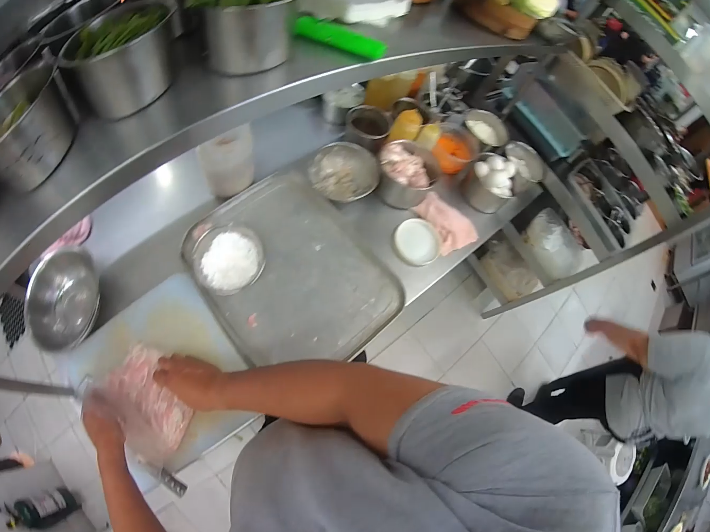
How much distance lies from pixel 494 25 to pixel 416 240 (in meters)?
0.53

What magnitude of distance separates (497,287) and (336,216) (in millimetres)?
1098

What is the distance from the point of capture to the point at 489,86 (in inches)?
39.30

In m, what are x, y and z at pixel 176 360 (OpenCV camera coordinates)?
(-0.324, 0.166, 0.506)

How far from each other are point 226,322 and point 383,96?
28.98 inches

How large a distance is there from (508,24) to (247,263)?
28.03 inches

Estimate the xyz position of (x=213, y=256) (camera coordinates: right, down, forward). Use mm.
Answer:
(-304, -23, 656)

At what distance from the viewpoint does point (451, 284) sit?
1.72 metres

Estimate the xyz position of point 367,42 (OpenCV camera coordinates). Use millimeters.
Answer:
(11, -263, 318)

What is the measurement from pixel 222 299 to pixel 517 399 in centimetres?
170.4

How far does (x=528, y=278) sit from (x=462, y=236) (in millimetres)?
990

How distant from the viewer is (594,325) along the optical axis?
94.9cm

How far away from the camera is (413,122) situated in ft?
2.48

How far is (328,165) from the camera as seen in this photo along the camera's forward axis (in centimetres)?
80.7

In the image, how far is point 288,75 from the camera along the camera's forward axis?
32.7 cm

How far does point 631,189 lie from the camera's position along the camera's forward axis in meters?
1.09

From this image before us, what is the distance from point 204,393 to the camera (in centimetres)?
44.5

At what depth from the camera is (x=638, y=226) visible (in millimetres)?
991
